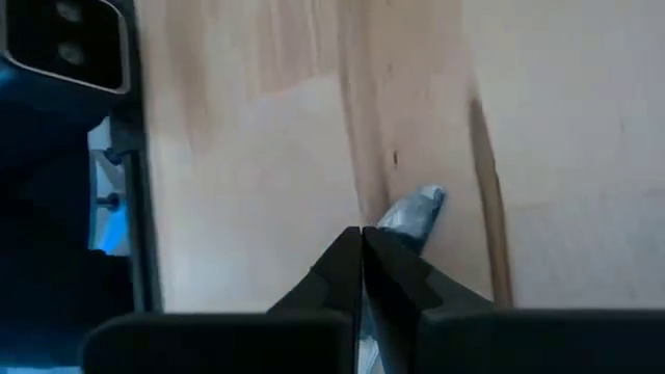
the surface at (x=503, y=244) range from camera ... 9.7 centimeters
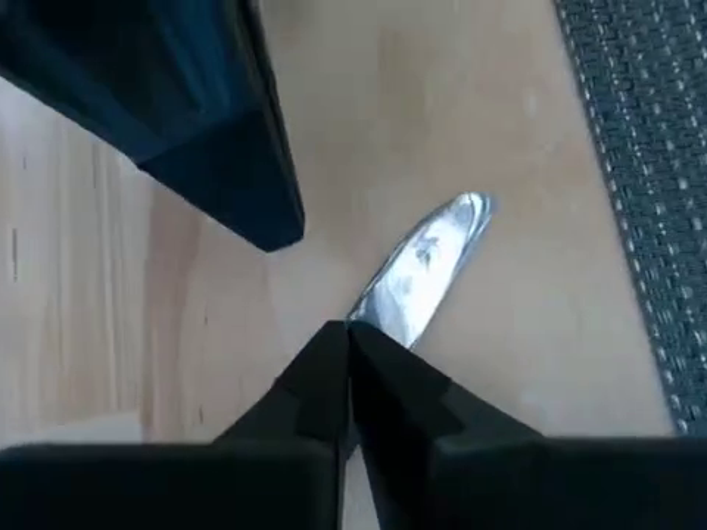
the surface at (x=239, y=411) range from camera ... 11.9 centimeters
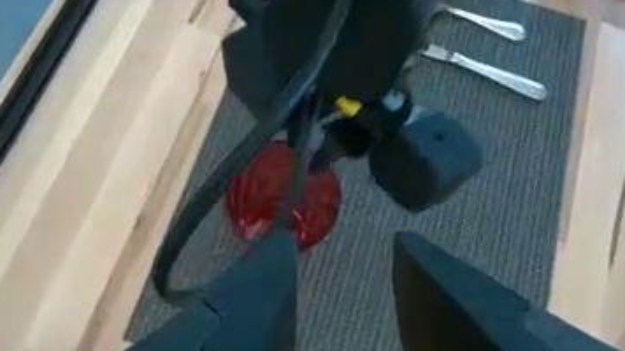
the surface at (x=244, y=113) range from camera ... 56.9 centimeters
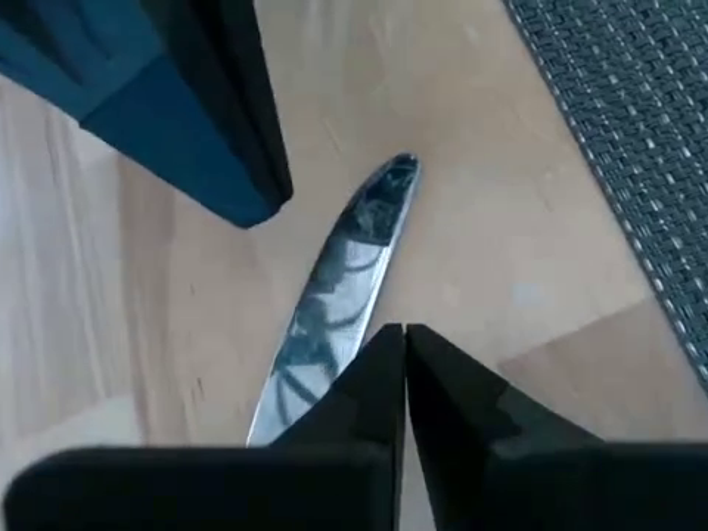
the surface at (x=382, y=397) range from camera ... 6.9 centimeters
